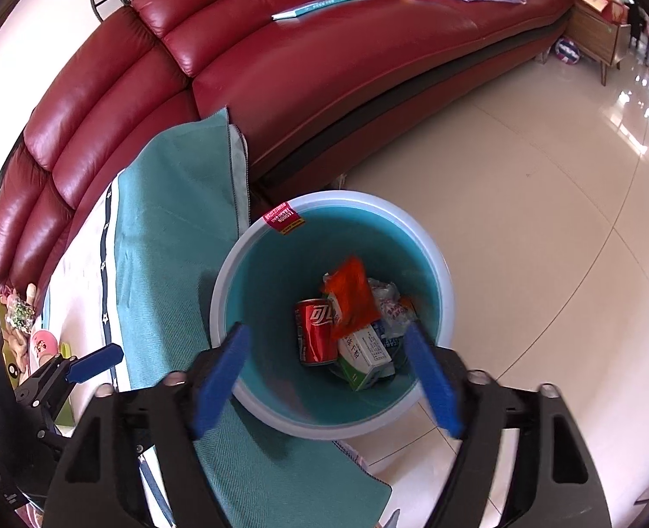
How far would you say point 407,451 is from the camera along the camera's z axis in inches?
19.30

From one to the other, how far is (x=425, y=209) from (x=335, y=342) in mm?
467

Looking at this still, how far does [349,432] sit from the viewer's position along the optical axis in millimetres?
184

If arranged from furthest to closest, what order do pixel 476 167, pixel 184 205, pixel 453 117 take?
pixel 453 117
pixel 476 167
pixel 184 205

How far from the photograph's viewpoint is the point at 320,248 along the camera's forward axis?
1.124 ft

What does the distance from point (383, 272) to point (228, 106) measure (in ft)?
1.375

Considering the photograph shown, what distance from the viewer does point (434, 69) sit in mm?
485

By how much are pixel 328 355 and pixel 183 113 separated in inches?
28.27

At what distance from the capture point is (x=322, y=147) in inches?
21.22

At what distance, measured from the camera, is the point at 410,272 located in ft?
0.983

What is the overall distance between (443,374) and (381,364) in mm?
258

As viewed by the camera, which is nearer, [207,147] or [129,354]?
[129,354]

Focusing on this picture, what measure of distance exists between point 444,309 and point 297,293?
24.5cm

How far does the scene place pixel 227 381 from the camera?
0.284ft

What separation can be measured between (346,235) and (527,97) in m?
1.048

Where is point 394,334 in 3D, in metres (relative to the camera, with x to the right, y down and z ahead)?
(0.100, 0.100, 0.364)

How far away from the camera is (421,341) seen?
0.101 metres

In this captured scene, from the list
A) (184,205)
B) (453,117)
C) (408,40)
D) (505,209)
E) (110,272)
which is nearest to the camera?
(110,272)

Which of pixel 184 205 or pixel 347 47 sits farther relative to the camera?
pixel 347 47

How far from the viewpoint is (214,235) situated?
1.245 feet

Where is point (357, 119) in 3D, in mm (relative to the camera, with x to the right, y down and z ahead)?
(72, -314, 520)

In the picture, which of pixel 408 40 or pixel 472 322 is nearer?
pixel 408 40

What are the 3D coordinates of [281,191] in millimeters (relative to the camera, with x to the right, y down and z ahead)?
(-98, -164, 586)
